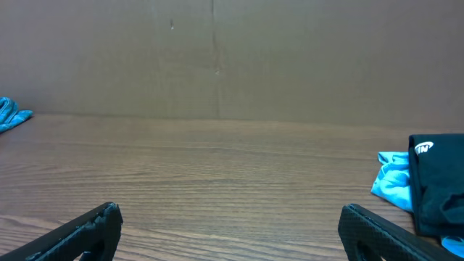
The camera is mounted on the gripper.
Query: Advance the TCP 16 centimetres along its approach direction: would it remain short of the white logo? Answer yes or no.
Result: yes
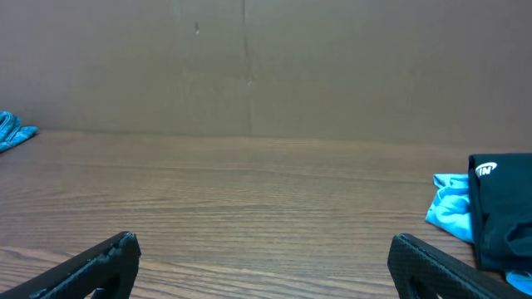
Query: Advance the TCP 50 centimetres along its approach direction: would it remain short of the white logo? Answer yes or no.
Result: no
